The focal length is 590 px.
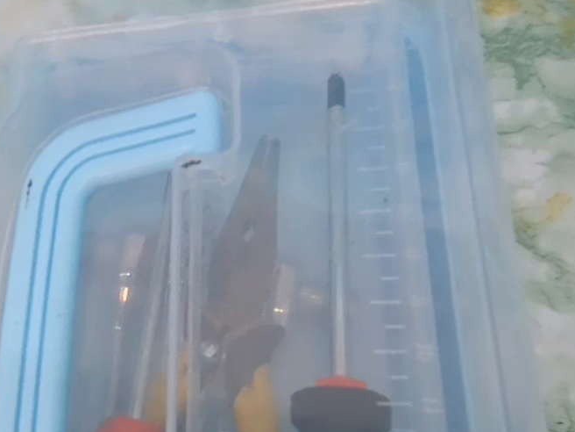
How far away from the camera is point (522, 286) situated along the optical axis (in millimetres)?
269

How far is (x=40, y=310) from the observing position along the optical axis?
14.4 cm

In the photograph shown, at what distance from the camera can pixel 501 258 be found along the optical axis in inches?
10.58

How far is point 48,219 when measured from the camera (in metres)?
0.15

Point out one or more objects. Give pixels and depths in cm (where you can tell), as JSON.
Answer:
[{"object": "yellow-handled pliers", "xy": [250, 306]}, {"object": "blue handle", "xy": [35, 361], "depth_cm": 13.8}]

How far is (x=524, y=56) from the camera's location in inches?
12.81

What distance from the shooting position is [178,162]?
177 millimetres

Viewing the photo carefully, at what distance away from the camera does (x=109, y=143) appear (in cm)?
17.2

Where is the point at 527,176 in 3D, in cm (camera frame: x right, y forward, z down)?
(9.6, 29.7, -1.3)

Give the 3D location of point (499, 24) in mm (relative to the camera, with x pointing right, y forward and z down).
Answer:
(92, 334, -81)

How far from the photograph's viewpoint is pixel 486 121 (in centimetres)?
29.8
